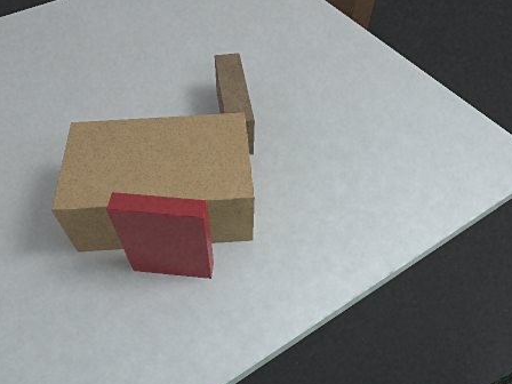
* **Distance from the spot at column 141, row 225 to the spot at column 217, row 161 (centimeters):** 12.0 centimetres
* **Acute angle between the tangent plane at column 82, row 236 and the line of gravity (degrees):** 0 deg
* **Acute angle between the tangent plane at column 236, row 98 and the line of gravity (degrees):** 90 deg
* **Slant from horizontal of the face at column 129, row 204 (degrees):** 0 deg
